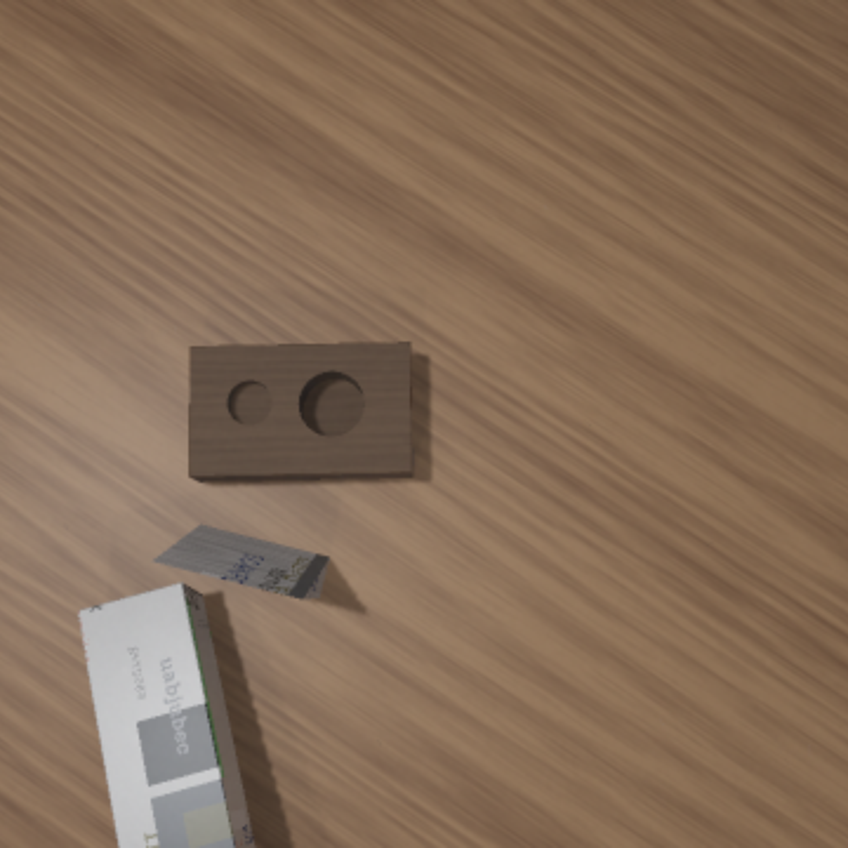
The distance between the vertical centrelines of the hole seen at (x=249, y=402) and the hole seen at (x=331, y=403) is 3.2 centimetres.
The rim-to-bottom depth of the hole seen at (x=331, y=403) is 1.7 centimetres.
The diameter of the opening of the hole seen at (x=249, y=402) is 1.8 centimetres.
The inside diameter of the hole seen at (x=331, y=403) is 2.6 centimetres.
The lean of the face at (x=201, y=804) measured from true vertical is 81 deg.
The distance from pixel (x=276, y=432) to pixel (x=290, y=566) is 5.3 centimetres.
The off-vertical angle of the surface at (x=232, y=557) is 15 deg.
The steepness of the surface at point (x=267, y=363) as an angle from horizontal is 0 deg.
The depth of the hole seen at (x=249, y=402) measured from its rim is 0.7 centimetres.
